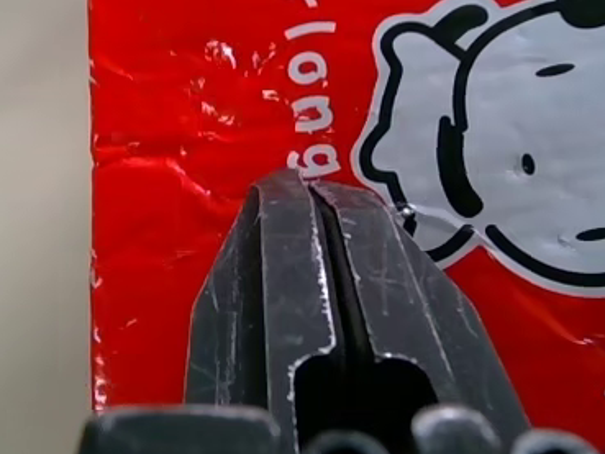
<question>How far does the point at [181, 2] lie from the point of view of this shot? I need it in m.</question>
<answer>0.129</answer>
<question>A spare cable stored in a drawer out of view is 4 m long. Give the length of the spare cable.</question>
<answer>4 m</answer>
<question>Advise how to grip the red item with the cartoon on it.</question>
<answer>Pinch it gently near an edge so the thin-looking material doesn't tear.</answer>
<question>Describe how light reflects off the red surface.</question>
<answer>shiny, with small bright glints</answer>
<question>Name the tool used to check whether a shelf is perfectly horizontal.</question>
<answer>a spirit level</answer>
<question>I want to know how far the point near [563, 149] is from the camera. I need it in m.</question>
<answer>0.112</answer>
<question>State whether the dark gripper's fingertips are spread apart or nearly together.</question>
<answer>nearly together</answer>
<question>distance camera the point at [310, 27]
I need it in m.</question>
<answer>0.125</answer>
